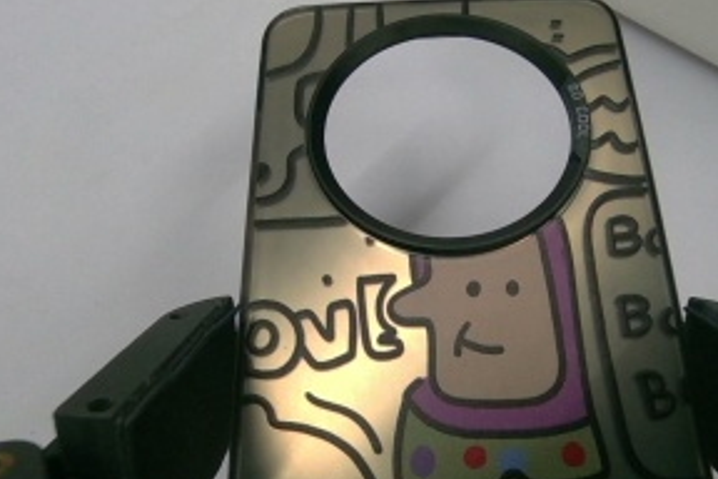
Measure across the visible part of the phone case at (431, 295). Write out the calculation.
Actual span: about 7.0 cm
Edge pixels: (245, 295), (674, 295)
Span in the image = 674 - 245 = 429 px
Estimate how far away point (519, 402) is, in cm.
8.1
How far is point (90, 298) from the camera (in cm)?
16.2
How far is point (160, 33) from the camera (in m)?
0.205
